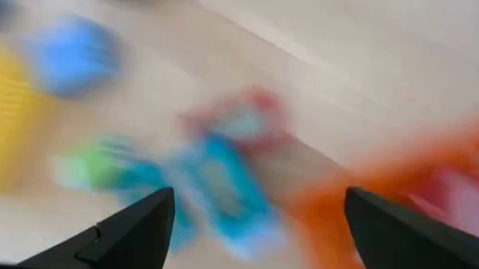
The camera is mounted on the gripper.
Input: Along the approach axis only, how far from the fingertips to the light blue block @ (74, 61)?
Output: Looks like 6.3 in.
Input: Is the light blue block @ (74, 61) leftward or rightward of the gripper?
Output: Pretty sure it's left.
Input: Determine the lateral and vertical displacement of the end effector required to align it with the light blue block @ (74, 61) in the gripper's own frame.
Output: You'd move 5.7 in left and 1.4 in up.
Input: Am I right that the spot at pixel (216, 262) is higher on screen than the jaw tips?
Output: No.
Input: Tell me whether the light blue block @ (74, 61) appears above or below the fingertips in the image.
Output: The light blue block @ (74, 61) appears above the fingertips in the image.
